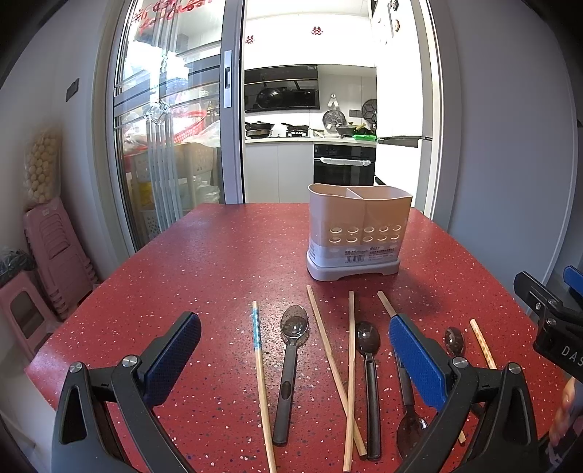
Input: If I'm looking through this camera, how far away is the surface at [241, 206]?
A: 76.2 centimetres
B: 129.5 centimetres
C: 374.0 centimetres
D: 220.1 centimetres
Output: A
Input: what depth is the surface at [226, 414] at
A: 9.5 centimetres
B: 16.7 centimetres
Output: B
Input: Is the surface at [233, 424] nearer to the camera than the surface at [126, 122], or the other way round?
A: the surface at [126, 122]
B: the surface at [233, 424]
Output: B
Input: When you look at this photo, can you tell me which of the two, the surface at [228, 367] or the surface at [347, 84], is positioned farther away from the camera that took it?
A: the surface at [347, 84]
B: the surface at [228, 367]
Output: A
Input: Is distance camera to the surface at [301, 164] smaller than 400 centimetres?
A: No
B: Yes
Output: B
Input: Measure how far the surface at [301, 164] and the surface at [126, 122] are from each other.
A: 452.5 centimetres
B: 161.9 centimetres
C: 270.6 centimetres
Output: B
